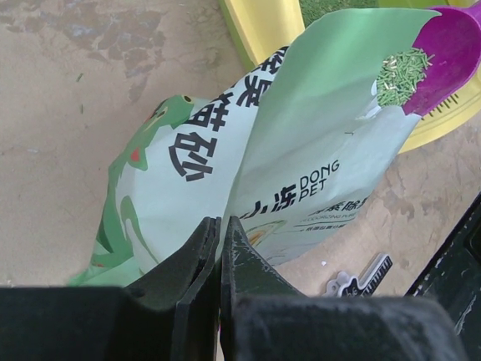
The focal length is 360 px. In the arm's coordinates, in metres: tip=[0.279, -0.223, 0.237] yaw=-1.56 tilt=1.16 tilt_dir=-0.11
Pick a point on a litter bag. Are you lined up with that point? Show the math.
Litter bag: pixel (274, 154)
Going straight down, the gripper lands at: (171, 256)
Offset right in the picture ≈ 0.022 m
Offset up in the picture ≈ 0.033 m
Picture right, in the arm's axes = (cos(yaw), sin(yaw)) = (cos(-1.56), sin(-1.56)) = (0.011, -1.000)
Picture up, in the arm's axes = (-sin(yaw), cos(yaw)) = (1.000, 0.011)
Move = offset right · picture right + offset up · picture up = 0.022 · (0.011, -1.000) + 0.033 · (1.000, 0.011) = (0.033, -0.022) m
New position = tip + move = (0.279, -0.223) + (0.033, -0.022) = (0.312, -0.245) m
Distance to move = √(0.033² + (-0.022)²) = 0.040 m
Lined up (within 0.02 m)? 0.040 ≥ 0.02, so no
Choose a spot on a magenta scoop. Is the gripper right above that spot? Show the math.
Magenta scoop: pixel (451, 38)
Going straight down, the gripper lands at: (171, 256)
Offset right in the picture ≈ 0.159 m
Offset up in the picture ≈ 0.134 m
Picture right, in the arm's axes = (cos(yaw), sin(yaw)) = (cos(-1.56), sin(-1.56)) = (0.011, -1.000)
Picture up, in the arm's axes = (-sin(yaw), cos(yaw)) = (1.000, 0.011)
Move = offset right · picture right + offset up · picture up = 0.159 · (0.011, -1.000) + 0.134 · (1.000, 0.011) = (0.136, -0.158) m
New position = tip + move = (0.279, -0.223) + (0.136, -0.158) = (0.415, -0.381) m
Distance to move = √(0.136² + (-0.158)²) = 0.208 m
Lined up (within 0.02 m)? 0.208 ≥ 0.02, so no
